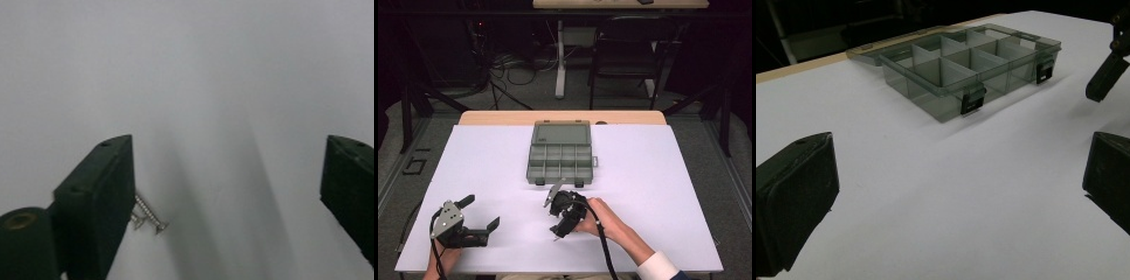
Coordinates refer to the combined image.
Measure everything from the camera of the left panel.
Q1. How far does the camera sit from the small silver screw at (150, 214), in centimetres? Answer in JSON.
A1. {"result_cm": 13.1}

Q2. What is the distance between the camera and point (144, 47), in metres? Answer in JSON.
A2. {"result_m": 0.142}

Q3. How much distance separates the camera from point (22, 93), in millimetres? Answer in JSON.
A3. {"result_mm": 141}

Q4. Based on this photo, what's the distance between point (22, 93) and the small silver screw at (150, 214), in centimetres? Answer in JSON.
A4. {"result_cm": 7.9}

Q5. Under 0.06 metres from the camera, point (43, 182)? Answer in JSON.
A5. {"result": false}

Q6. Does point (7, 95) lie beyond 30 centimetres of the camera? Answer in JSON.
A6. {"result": false}

